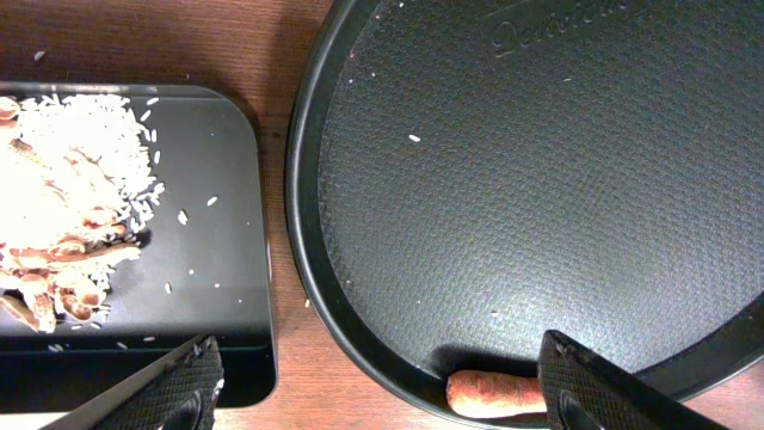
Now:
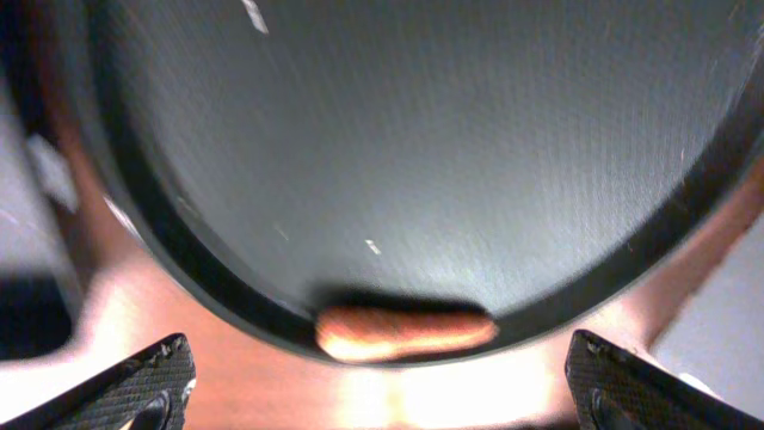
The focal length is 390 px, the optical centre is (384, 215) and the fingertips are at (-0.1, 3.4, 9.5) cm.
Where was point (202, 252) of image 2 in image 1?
[364, 331]
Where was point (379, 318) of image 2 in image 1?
[502, 380]
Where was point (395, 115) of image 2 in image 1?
[518, 201]
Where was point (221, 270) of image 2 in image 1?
[376, 343]
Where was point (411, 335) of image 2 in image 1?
[531, 398]
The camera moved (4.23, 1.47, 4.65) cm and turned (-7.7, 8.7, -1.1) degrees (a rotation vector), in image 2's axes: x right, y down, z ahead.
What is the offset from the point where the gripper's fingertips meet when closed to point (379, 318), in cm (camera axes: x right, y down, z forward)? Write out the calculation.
Same point in image 1: (502, 380)
Lens distortion: small
Corrected for the turn = (502, 380) rotated by (7.7, -8.7, 1.1) degrees = (433, 318)
Parallax in x = 433 - 379 = 54 px
Pixels from centre = 433 - 384 = 49 px
Depth = (focal length * move right - pixels from centre * move ahead) / parallax = (390 * 4.23 - 49 * 4.65) / 54 = (1649.7 - 227.85) / 54 = 1421.85 / 54 = 26.3 cm
Right of the camera = (x - centre x) * depth / focal length = (379 - 384) * 26.3 / 390 = -0.3 cm
Down from the camera = (y - centre y) * depth / focal length = (318 - 215) * 26.3 / 390 = 6.9 cm
Offset = (right, down, depth) - fingertips = (-0.3, 6.9, 26.3) - (-0.1, 3.4, 9.5) = (-0.2, 3.5, 16.8) cm
Between the fingers? no
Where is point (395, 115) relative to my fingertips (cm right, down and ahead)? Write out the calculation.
Same point in image 1: (518, 201)
Lens distortion: small
Corrected for the turn = (518, 201) rotated by (7.7, -8.7, 1.1) degrees = (457, 151)
Parallax in x = 457 - 395 = 62 px
Pixels from centre = 457 - 384 = 73 px
Depth = (focal length * move right - pixels from centre * move ahead) / parallax = (390 * 4.23 - 73 * 4.65) / 62 = (1649.7 - 339.45) / 62 = 1310.25 / 62 = 21.1 cm
Right of the camera = (x - centre x) * depth / focal length = (395 - 384) * 21.1 / 390 = 0.6 cm
Down from the camera = (y - centre y) * depth / focal length = (115 - 215) * 21.1 / 390 = -5.4 cm
Offset = (right, down, depth) - fingertips = (0.6, -5.4, 21.1) - (-0.1, 3.4, 9.5) = (0.7, -8.8, 11.6) cm
Between the fingers? no
